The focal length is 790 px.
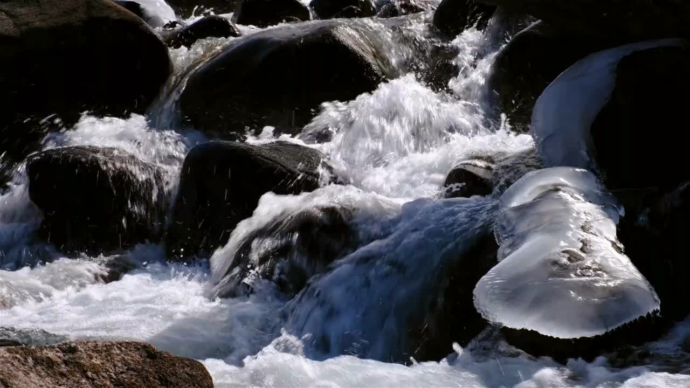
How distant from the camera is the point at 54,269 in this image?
561 centimetres

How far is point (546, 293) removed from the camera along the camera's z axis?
9.29 ft

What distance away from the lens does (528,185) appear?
4172mm

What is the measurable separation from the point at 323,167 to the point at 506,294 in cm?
329

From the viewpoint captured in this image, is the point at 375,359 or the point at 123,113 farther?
the point at 123,113

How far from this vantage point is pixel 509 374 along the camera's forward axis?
3.39 metres

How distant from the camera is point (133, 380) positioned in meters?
2.64

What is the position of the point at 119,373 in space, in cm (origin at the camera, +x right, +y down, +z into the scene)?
(-75, 60, 264)

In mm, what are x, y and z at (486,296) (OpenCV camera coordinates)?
(526, 380, 2934)

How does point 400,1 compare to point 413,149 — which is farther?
point 400,1

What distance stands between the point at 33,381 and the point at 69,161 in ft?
12.7

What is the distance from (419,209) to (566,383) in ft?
6.26

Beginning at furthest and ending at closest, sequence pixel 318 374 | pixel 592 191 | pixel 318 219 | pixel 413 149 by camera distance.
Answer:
pixel 413 149 > pixel 318 219 > pixel 592 191 > pixel 318 374

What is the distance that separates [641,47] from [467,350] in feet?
8.74

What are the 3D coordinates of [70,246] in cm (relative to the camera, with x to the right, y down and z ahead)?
(-209, 40, 600)

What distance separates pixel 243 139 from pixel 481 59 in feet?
8.92

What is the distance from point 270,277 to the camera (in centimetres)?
498

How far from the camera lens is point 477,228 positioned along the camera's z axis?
4.27 m

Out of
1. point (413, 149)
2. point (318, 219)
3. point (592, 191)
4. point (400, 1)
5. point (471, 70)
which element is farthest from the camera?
point (400, 1)

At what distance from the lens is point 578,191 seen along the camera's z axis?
13.4ft

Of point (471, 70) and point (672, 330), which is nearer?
point (672, 330)

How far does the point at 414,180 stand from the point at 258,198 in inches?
50.2

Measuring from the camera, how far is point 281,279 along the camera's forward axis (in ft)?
16.3
